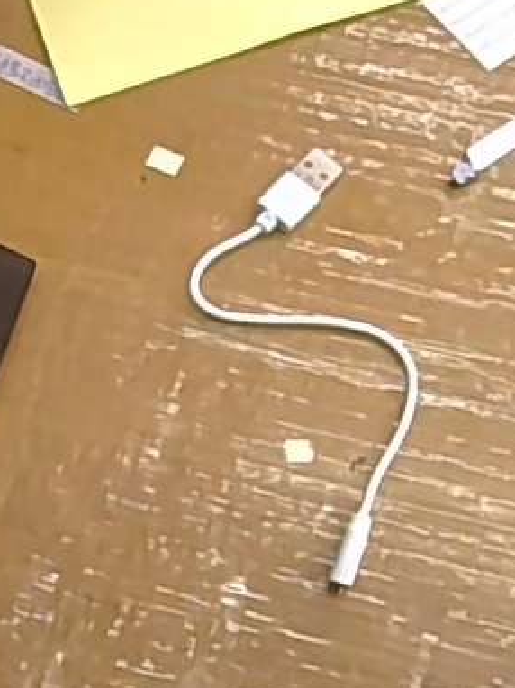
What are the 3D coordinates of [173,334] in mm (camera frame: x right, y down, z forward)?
(-24, -3, 303)

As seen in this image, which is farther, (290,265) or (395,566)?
(290,265)

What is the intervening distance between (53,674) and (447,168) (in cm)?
18.3

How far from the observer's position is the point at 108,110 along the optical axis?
1.095 feet

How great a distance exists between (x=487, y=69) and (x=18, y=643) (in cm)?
22.3

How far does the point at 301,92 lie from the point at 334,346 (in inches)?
3.37

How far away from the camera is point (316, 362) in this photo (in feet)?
0.987

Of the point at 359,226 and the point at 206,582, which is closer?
the point at 206,582

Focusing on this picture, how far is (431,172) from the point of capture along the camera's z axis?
323 mm

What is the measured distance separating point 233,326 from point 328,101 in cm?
8.2

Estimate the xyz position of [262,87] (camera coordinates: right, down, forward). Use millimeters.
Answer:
(1, -82, 334)

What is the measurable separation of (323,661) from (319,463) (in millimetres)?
50

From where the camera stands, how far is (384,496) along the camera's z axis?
28.7cm

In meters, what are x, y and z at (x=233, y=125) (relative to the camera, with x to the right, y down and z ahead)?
(-0.008, -0.069, 0.328)

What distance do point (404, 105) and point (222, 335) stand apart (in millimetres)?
97

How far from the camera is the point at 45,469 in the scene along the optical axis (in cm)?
29.0

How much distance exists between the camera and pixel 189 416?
29.5 cm

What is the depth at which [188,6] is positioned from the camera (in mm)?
346

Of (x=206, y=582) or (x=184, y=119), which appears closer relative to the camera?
(x=206, y=582)

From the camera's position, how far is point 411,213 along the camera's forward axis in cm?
31.8

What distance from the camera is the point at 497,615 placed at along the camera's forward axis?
27.8 cm
